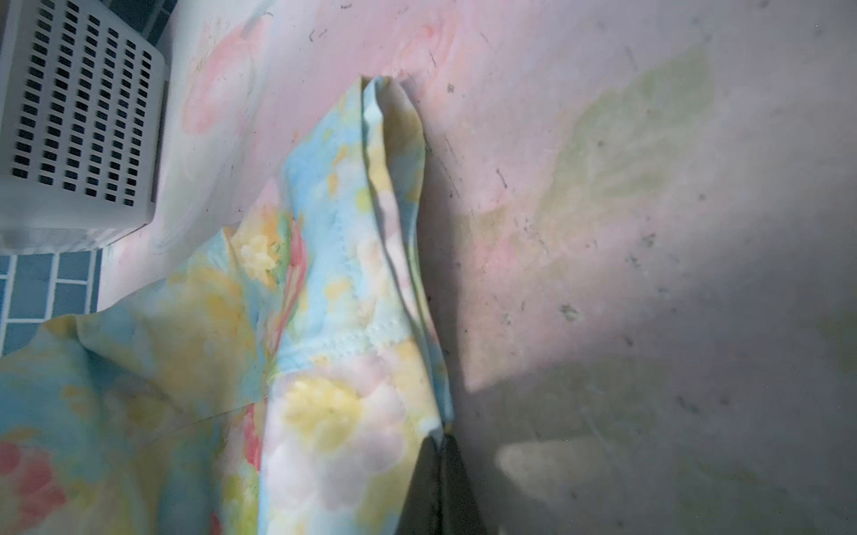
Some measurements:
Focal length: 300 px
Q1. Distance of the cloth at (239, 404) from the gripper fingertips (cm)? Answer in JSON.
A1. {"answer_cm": 11.8}

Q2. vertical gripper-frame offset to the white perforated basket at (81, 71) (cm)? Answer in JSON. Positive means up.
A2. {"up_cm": 12.3}

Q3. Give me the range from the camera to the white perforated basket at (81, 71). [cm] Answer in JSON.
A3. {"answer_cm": 28.6}

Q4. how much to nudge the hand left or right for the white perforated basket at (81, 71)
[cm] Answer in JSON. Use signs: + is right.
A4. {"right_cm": -33.0}

